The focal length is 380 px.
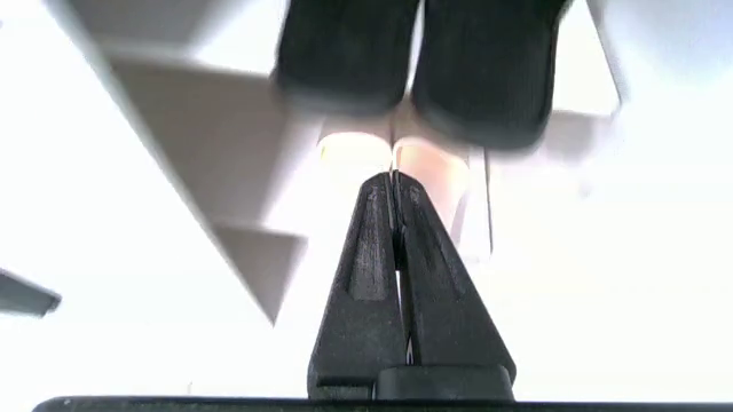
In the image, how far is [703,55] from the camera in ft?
1.190

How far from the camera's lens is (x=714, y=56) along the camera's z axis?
14.29 inches

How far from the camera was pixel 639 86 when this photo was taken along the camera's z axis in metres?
0.393

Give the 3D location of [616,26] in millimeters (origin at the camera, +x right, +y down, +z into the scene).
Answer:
(236, -167, 347)

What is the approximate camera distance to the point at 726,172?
19.11 inches

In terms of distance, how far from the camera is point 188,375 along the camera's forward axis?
0.648 meters

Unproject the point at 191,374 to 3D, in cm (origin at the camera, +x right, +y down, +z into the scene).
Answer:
(-29.8, 29.3, 64.7)

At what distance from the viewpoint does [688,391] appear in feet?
2.106

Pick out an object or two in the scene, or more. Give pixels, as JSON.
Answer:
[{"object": "cream slippers", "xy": [344, 149]}, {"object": "black slippers", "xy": [407, 52]}]

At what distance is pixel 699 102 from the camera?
405 millimetres

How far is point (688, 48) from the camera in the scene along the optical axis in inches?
14.12
